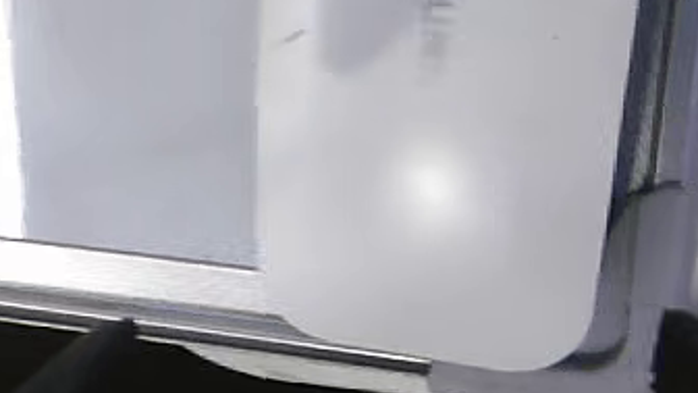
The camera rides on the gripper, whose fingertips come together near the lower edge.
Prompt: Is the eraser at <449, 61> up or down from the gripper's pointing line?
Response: Up

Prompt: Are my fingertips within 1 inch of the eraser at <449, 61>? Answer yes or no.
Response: No

